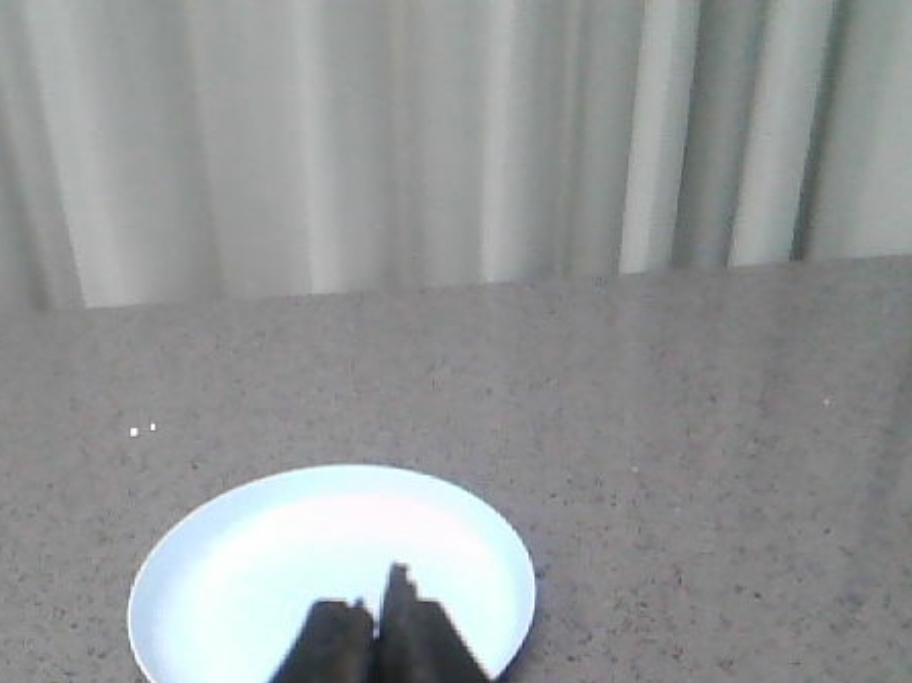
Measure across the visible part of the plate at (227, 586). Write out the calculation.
True size ≈ 18.5 cm
Edge pixels: (129, 626), (526, 548)
Size in pixels = √((526 − 129)² + (626 − 548)²) = 405 px
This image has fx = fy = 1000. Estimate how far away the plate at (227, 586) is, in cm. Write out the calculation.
Distance = focal length × true size ÷ size in pixels = 1000 × 18.5 ÷ 405 = 45.7 cm
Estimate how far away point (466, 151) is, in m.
0.705
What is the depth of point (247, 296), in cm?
75.7
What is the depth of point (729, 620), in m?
0.449
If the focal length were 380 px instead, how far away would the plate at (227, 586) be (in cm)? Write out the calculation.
Distance = focal length × true size ÷ size in pixels = 380 × 18.5 ÷ 405 = 17.4 cm
